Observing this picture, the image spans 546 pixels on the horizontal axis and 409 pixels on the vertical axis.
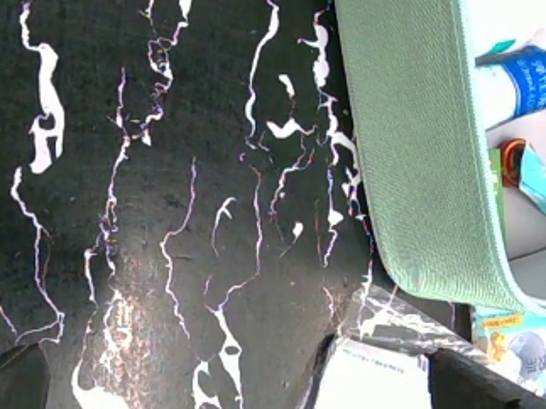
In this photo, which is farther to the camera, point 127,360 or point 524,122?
point 524,122

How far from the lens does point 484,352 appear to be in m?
0.352

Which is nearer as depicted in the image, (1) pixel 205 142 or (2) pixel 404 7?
(2) pixel 404 7

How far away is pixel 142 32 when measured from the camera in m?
0.289

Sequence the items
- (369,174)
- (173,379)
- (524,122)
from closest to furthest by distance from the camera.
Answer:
1. (173,379)
2. (369,174)
3. (524,122)

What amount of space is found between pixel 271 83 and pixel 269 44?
1.8cm

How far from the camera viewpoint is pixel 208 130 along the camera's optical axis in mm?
301

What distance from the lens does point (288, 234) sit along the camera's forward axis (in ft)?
1.042

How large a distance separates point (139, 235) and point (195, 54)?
8.4 centimetres

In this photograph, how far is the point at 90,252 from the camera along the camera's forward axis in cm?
27.8

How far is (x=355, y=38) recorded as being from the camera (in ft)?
1.025

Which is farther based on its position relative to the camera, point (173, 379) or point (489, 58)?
point (489, 58)

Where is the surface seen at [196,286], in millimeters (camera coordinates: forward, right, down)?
(298, -35, 38)

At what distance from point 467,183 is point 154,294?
140 millimetres

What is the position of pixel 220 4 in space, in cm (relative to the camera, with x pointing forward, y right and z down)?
(30.4, -2.4, -8.9)

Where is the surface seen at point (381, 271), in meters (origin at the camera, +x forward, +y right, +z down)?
(0.339, 0.055, 0.035)

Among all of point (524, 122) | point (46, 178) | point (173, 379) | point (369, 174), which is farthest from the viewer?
point (524, 122)

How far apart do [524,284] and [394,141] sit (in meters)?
0.091

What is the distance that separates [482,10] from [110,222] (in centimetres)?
18.8

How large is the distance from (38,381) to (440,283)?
20.6 centimetres

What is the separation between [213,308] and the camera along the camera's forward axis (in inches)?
11.85

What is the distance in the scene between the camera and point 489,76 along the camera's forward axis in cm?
32.2

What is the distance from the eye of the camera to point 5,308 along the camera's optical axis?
26.3 cm
